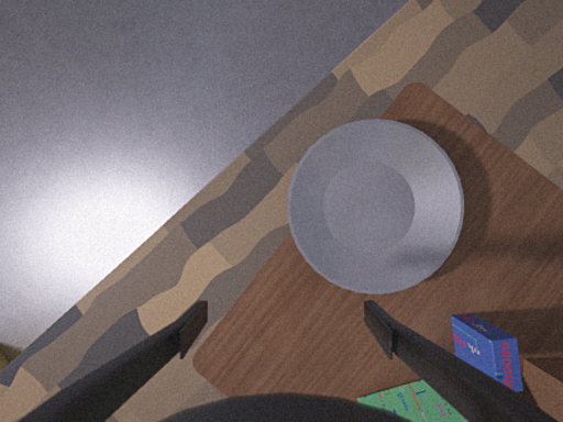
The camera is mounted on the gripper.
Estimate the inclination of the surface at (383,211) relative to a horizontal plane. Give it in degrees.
0°
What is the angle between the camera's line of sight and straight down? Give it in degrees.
2°
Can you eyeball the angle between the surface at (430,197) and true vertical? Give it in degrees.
60°
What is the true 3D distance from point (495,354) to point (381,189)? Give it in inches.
6.2 in
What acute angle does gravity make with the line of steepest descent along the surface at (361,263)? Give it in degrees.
61°
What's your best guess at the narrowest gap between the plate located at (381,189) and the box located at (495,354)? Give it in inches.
2.1 in
